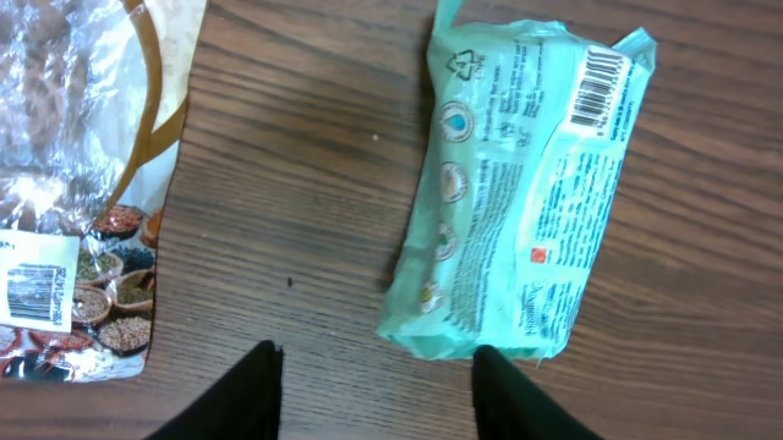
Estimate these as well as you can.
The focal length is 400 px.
### To get the green packet at x=540, y=91 sliding toward the barcode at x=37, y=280, which side of it do I hit, right or left, camera view?
right

### To back away from the green packet at x=540, y=91, should the gripper move toward the left or right side of the image?
left

### Cropping slivers off the image's lower edge, which object is lost sooner, the green packet at x=540, y=91 or the barcode?
the barcode

### In a 180-degree rotated copy of this photo, is the gripper to the left of the barcode?
yes

### For the brown PanTree snack pouch to come early in a sideways sweep across the picture, which side should the sweep start on, left or right?
left

### In pixel coordinates where y counts downward from the top row, which of the green packet at x=540, y=91 or the barcode has the smaller y value?
the green packet

